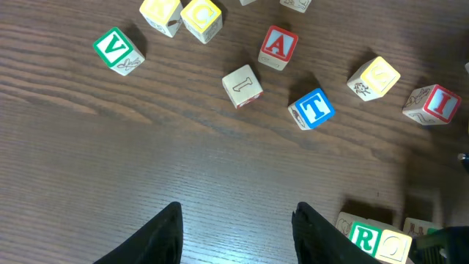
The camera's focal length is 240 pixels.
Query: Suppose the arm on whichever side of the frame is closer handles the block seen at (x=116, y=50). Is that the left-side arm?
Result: yes
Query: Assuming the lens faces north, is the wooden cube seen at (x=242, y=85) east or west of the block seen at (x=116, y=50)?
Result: east
